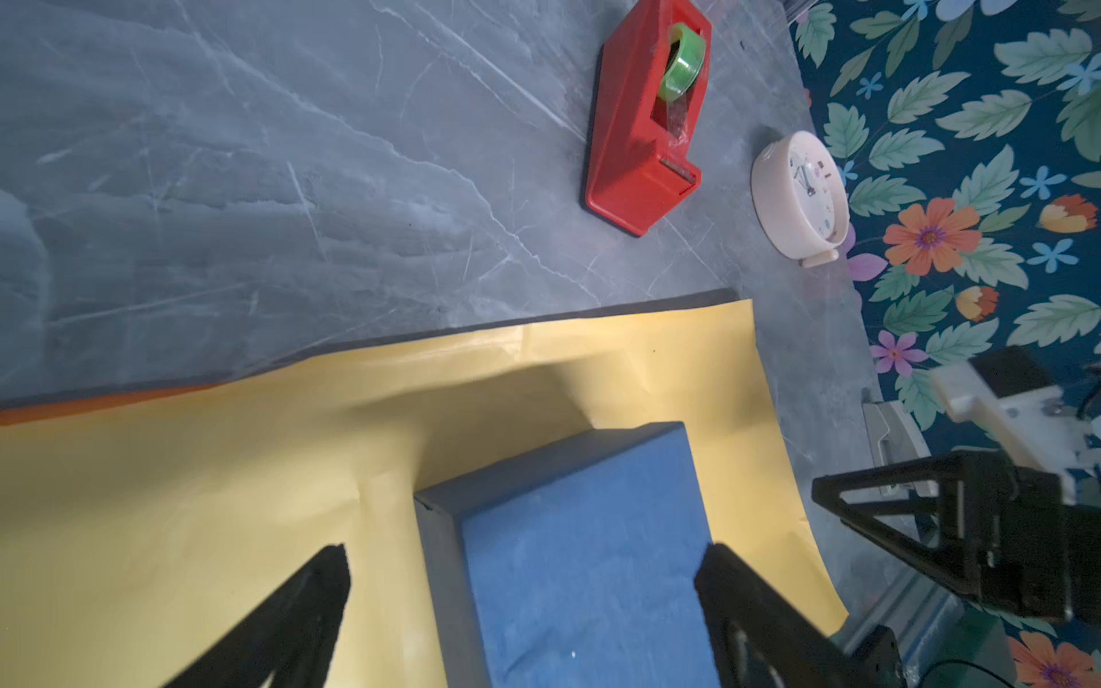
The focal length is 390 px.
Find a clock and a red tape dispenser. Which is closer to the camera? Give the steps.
Clock: at (800, 202), depth ≈ 40.4 cm
Red tape dispenser: at (655, 63), depth ≈ 25.9 cm
Comparison: 25.9 < 40.4
Closer: red tape dispenser
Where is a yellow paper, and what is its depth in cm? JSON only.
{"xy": [174, 503], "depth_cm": 15.7}
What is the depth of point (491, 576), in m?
0.14
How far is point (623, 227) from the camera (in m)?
0.31
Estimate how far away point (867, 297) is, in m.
0.56
